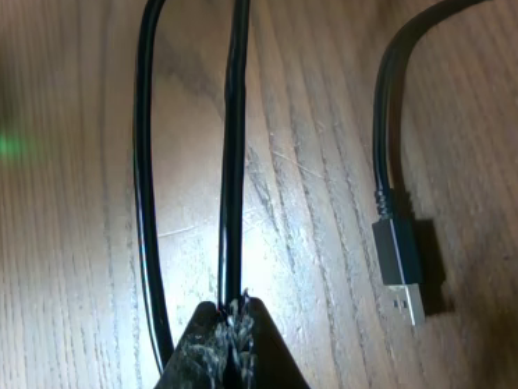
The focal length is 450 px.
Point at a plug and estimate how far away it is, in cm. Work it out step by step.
Pixel: (394, 232)
Edge pixels: (389, 218), (413, 325)
Apparent size = √((413 - 389)² + (325 - 218)²) = 110 px
True size ≈ 3.5 cm
Depth = focal length · true size / apparent size = 450 · 3.5 / 110 = 14.3 cm
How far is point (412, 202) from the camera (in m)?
0.150
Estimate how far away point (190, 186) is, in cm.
19.5
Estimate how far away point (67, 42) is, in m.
0.246
